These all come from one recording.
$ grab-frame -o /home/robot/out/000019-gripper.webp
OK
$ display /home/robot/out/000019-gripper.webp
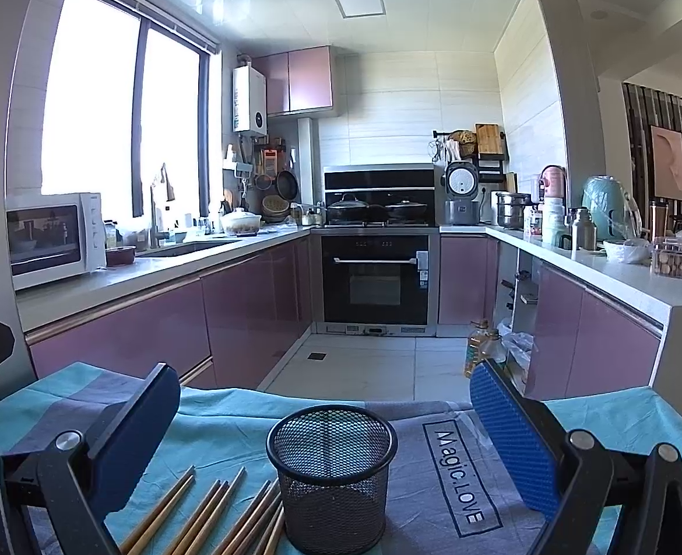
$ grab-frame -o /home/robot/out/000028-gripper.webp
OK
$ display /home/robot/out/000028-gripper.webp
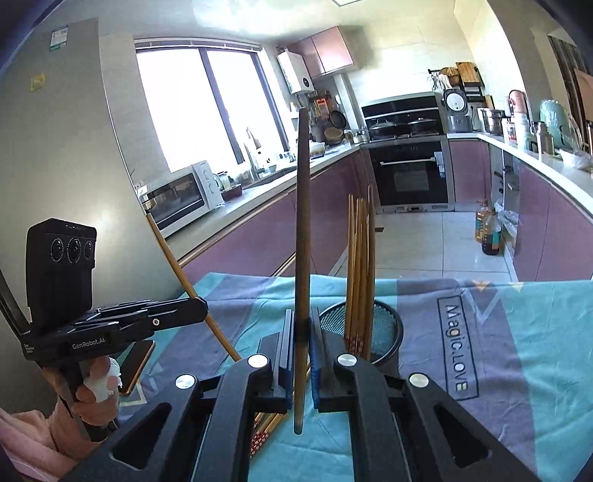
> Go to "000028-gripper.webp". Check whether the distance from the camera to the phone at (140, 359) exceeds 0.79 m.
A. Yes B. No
B
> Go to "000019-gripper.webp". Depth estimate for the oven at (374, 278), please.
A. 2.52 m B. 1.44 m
A
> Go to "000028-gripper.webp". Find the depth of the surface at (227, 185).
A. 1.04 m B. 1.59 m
B
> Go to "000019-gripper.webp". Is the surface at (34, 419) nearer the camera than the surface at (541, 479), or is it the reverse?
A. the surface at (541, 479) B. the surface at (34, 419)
A
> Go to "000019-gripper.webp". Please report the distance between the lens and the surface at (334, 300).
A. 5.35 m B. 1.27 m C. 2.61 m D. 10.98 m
C
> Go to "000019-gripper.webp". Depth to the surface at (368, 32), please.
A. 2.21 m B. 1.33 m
A
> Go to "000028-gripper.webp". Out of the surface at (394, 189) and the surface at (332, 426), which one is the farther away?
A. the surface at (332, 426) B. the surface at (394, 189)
B
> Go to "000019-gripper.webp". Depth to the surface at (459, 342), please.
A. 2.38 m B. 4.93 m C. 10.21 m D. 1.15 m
A
